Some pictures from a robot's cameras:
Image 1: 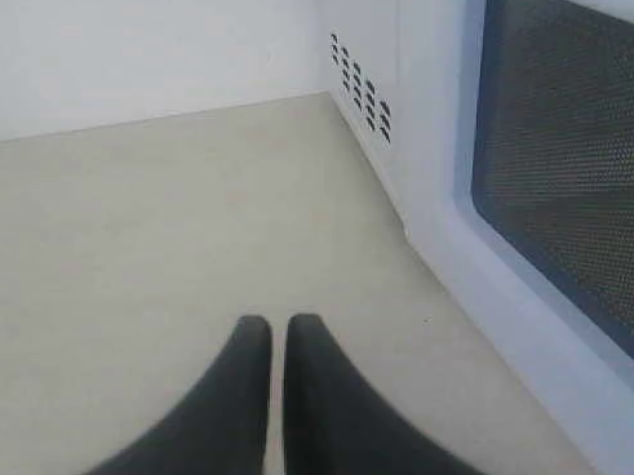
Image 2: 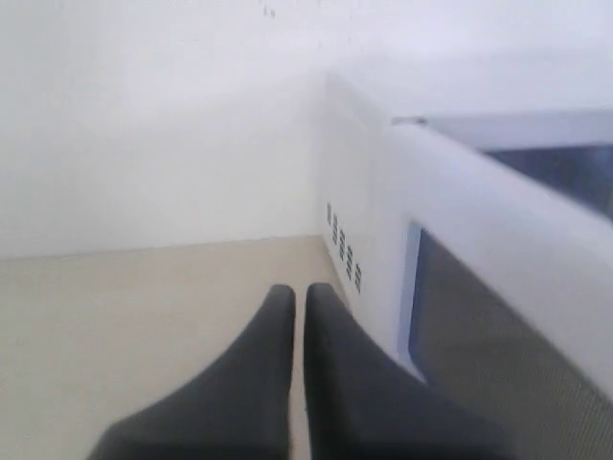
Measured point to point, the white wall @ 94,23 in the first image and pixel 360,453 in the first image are 20.5 in apart.
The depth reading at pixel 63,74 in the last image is 21.1 in.
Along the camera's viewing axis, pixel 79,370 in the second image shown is 17.1 in out.
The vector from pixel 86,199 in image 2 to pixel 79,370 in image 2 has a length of 9.3 in.
